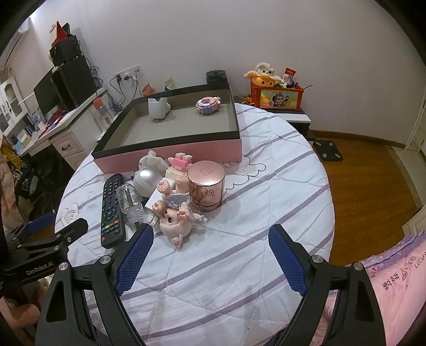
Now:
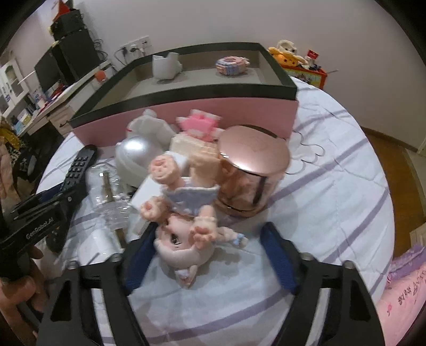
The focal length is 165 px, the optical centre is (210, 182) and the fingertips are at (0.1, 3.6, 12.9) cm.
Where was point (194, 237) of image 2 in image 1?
[179, 217]
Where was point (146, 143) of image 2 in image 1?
[151, 172]
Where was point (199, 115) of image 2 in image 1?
[180, 157]
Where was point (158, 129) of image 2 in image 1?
[157, 163]
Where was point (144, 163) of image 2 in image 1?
[152, 183]
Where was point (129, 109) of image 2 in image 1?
[138, 149]
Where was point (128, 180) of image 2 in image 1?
[142, 193]
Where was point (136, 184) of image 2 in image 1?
[147, 195]
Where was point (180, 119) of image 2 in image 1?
[169, 159]
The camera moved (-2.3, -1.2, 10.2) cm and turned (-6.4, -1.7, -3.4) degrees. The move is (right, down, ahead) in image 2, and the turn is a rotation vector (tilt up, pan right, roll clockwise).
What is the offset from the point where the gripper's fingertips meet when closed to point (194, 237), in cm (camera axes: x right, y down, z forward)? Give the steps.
In image 1: (179, 217)
Lens distortion: small
With the camera's turn undone = (179, 217) rotated by (6.4, 1.7, 3.4) degrees = (183, 196)
Parallax in y = 196 - 237 = -41 px
Pixels from centre = 196 - 182 = 14 px
Depth = (focal length * move down - pixels from centre * move ahead) / parallax = (165 * (-1.2) - 14 * 10.2) / (-41) = (-198 - 142.8) / (-41) = -340.8 / (-41) = 8.3 cm
Right of the camera = (x - centre x) * depth / focal length = (194 - 210) * 8.3 / 165 = -0.8 cm
Down from the camera = (y - centre y) * depth / focal length = (237 - 182) * 8.3 / 165 = 2.8 cm
Offset = (right, down, depth) - fingertips = (-0.8, 2.8, 8.3) - (0.1, 3.6, 12.9) = (-0.9, -0.8, -4.6) cm
Between the fingers? no
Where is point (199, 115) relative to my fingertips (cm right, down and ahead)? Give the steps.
In image 1: (180, 157)
Lens distortion: too large to triangulate
Depth ≈ 12.2 cm
Right of the camera ≈ -0.8 cm
Down from the camera ≈ -5.3 cm
Offset = (right, down, depth) - fingertips = (-0.8, -5.3, 12.2) - (0.1, 3.6, 12.9) = (-0.9, -8.9, -0.7) cm
Between the fingers? no
